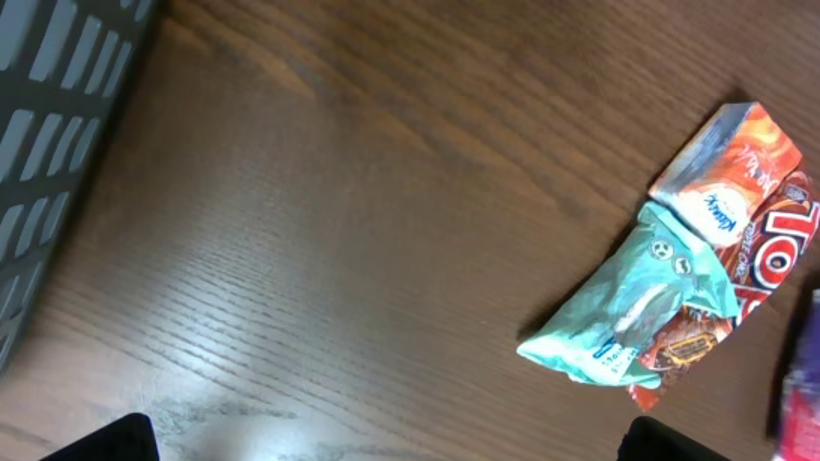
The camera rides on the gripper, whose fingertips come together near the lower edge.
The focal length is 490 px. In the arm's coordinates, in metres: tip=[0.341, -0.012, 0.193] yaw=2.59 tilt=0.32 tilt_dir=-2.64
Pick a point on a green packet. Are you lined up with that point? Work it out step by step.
Green packet: pixel (663, 275)
Spot straight below the gripper: (329, 267)
Gap right in the image ≈ 0.191 m
Gap up in the image ≈ -0.001 m
Image right, in the arm's axes = (cos(yaw), sin(yaw)) = (cos(2.59), sin(2.59)) = (-0.852, 0.524)
Image up, in the arm's axes = (-sin(yaw), cos(yaw)) = (-0.524, -0.852)
Move = gap right · image right + gap up · image up = 0.191 · (-0.852, 0.524) + (-0.001) · (-0.524, -0.852) = (-0.162, 0.101) m
Goal = tip + move = (0.341, -0.012) + (-0.162, 0.101) = (0.179, 0.089) m
Distance to move = √((-0.162)² + 0.101²) = 0.191 m
Lined up (within 0.02 m)? 0.191 ≥ 0.02, so no
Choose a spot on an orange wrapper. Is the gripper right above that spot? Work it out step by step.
Orange wrapper: pixel (727, 171)
Spot straight below the gripper: (329, 267)
Gap right in the image ≈ 0.228 m
Gap up in the image ≈ 0.058 m
Image right, in the arm's axes = (cos(yaw), sin(yaw)) = (cos(2.59), sin(2.59)) = (-0.852, 0.524)
Image up, in the arm's axes = (-sin(yaw), cos(yaw)) = (-0.524, -0.852)
Move = gap right · image right + gap up · image up = 0.228 · (-0.852, 0.524) + 0.058 · (-0.524, -0.852) = (-0.225, 0.070) m
Goal = tip + move = (0.341, -0.012) + (-0.225, 0.070) = (0.116, 0.058) m
Distance to move = √((-0.225)² + 0.070²) = 0.236 m
Lined up (within 0.02 m)? 0.236 ≥ 0.02, so no
